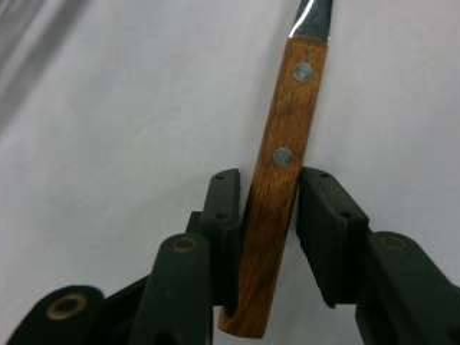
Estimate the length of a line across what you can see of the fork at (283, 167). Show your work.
True size ≈ 1.2 cm
Opposite edges: (258, 162), (299, 171)
Size in the image = √((299 − 258)² + (171 − 162)²) = 42 px
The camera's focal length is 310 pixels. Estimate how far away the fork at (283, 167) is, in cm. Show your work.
Depth = focal length × true size ÷ size in the image = 310 × 1.2 ÷ 42 = 8.9 cm
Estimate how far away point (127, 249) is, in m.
0.111
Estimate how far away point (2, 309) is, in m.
0.112
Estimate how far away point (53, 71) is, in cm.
11.0
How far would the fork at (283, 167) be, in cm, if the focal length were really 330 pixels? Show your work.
Depth = focal length × true size ÷ size in the image = 330 × 1.2 ÷ 42 = 9.4 cm
